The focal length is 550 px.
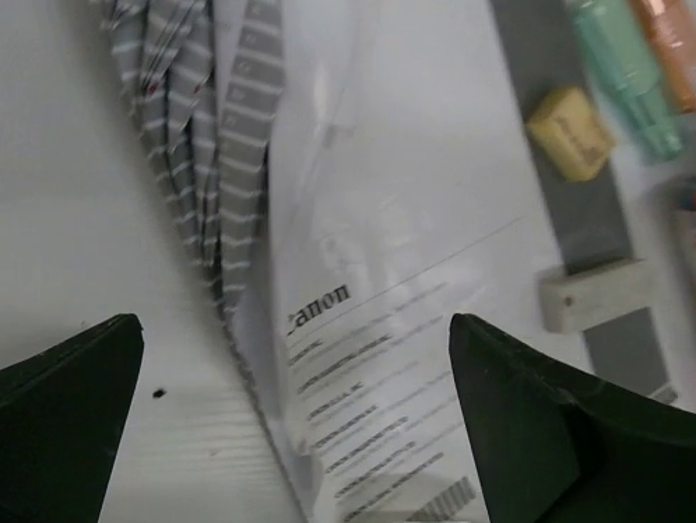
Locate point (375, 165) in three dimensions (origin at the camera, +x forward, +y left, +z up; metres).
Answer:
(0.217, -0.010, 0.038)

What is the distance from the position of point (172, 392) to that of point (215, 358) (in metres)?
0.019

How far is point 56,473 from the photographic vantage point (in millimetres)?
97

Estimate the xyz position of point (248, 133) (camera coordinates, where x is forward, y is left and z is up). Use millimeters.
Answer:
(163, 30, 38)

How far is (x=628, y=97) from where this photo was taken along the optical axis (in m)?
0.258

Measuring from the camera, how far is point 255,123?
0.533 ft

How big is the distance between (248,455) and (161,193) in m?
0.102

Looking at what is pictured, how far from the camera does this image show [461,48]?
22.8cm

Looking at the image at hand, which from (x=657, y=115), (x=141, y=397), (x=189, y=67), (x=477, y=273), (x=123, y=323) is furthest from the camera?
(x=657, y=115)

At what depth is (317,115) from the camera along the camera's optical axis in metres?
0.166

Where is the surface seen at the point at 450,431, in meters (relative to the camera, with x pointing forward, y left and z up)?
(0.235, -0.044, -0.072)

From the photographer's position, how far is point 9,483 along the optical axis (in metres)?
0.082

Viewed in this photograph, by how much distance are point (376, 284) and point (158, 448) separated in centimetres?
10.2

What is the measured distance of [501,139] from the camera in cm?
23.7

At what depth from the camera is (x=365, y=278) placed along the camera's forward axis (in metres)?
0.217

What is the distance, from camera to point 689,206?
26.0 centimetres

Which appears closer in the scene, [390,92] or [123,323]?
[123,323]

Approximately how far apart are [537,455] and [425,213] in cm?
14.3

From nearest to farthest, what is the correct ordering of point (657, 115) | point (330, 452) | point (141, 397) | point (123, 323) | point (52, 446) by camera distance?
point (52, 446)
point (123, 323)
point (141, 397)
point (330, 452)
point (657, 115)

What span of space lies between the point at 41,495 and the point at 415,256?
162 millimetres

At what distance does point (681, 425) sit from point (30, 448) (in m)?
0.099

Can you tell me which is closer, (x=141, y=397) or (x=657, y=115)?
(x=141, y=397)

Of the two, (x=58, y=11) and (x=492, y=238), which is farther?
(x=492, y=238)
